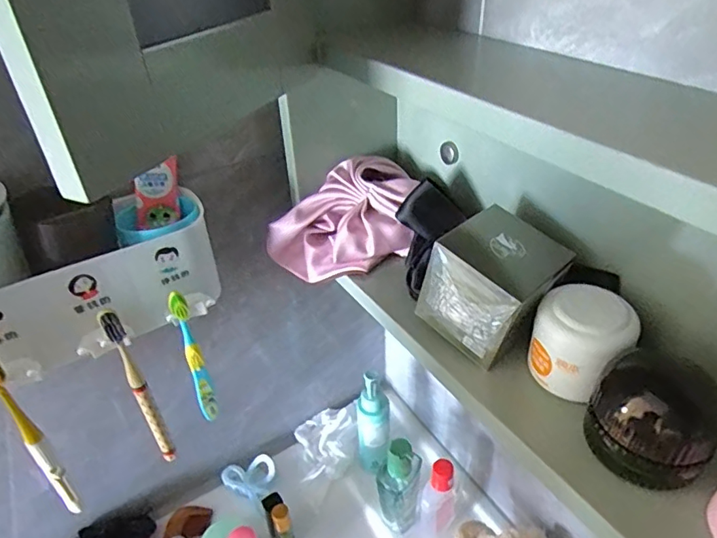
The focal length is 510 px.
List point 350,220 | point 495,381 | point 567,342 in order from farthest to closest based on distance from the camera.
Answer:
point 350,220 → point 495,381 → point 567,342

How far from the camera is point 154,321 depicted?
42.2 cm

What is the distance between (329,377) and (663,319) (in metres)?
0.453

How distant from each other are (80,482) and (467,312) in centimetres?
47.1

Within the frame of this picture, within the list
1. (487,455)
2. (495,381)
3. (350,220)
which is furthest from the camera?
(487,455)

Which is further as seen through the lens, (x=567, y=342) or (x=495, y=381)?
(x=495, y=381)

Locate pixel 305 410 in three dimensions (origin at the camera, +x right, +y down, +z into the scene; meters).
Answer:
(-0.070, 0.191, 0.692)

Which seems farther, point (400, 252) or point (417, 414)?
point (417, 414)

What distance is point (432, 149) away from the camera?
1.450 ft

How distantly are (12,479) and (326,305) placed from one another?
0.354m

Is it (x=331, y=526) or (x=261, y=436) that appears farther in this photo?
(x=261, y=436)

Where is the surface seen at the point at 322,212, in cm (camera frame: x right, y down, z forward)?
(-3.2, -5.0, 45.3)

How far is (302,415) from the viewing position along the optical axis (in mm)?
691

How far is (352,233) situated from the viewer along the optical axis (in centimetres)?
43.2

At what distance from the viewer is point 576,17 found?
0.315 m

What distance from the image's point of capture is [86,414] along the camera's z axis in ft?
1.713

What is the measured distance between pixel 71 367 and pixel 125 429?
0.108m

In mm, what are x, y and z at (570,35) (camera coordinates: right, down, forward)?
(136, -150, 324)

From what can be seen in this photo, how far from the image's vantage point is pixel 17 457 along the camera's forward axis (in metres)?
0.502

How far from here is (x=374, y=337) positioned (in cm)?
69.3

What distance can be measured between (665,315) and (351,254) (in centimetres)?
23.6

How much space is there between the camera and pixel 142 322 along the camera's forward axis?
0.417m

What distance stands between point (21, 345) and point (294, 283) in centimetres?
26.5
